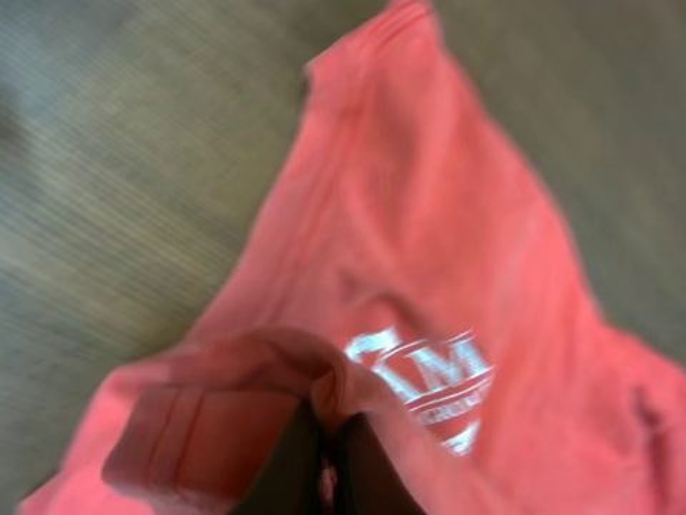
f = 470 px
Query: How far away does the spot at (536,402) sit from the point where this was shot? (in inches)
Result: 11
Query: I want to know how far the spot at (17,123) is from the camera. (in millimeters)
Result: 144
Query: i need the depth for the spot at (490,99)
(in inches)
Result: 10
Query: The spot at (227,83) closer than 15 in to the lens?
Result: yes
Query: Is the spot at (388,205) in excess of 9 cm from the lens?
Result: yes
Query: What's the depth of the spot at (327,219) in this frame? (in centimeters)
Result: 20
